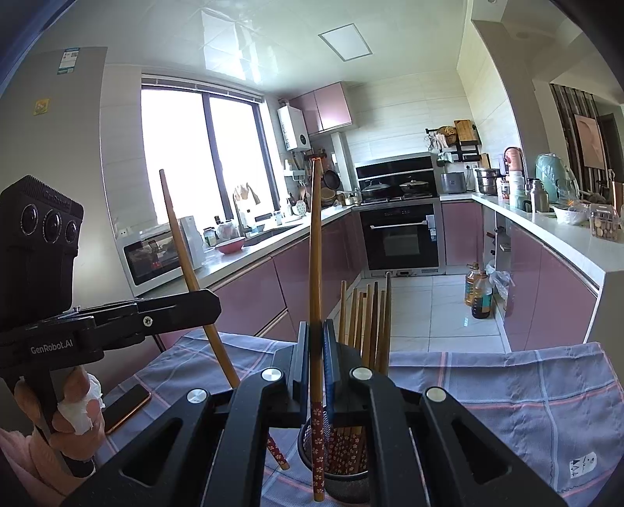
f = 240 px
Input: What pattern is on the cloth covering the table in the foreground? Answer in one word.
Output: Plaid
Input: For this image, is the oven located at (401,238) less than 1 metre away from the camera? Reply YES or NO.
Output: NO
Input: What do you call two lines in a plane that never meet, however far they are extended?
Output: They are called parallel lines.
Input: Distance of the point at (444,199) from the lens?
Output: Around 1.89 metres
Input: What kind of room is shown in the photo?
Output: It is a kitchen with counters, cabinets and a window.
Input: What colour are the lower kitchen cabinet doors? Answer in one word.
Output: Purple
